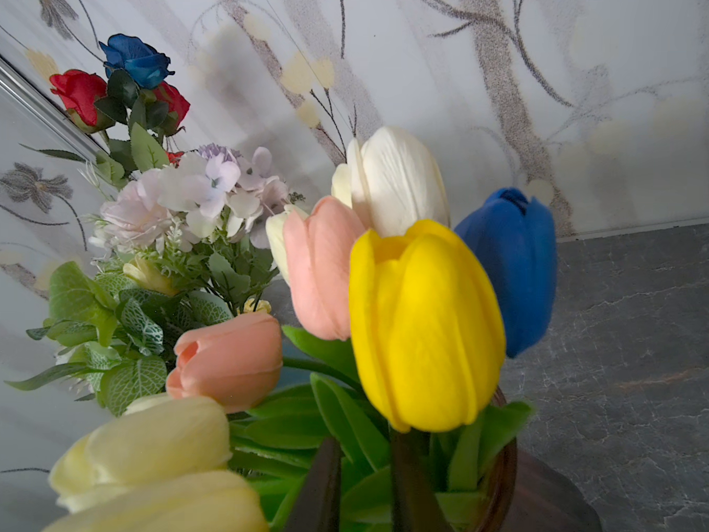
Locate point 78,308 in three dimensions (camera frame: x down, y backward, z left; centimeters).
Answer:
(2.2, -19.9, 15.3)

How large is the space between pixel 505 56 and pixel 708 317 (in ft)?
0.98

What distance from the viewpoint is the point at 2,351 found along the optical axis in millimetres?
681

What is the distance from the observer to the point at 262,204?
0.24 meters

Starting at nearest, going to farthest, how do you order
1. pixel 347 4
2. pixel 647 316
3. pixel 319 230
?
1. pixel 319 230
2. pixel 647 316
3. pixel 347 4

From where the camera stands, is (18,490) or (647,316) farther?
(18,490)

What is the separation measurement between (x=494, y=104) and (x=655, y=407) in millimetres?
315

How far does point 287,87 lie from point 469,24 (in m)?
0.25

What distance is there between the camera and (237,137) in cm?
60.0

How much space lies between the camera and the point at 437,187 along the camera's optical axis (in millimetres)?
124

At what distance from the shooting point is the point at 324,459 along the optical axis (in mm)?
83

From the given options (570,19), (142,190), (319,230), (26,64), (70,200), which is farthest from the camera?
(70,200)

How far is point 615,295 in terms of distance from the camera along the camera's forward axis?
14.79 inches

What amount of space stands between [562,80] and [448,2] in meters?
0.14

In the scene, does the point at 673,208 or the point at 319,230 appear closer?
the point at 319,230

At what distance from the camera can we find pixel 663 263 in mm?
366

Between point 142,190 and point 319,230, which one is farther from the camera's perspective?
point 142,190

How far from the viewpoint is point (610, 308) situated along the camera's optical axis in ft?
1.22

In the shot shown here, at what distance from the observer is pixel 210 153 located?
25.5cm

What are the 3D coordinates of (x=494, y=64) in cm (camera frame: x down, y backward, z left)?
(-20.0, -36.8, -14.9)

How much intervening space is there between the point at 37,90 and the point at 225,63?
1.636ft

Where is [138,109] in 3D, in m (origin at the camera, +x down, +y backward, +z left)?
(-0.168, -0.406, 0.248)

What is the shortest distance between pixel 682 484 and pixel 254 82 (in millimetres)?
609
